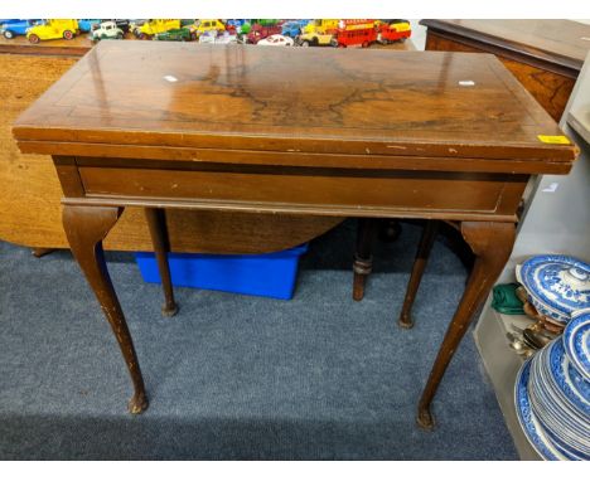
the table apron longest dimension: 2 ft
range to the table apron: 3 ft
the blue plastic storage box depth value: 5 ft
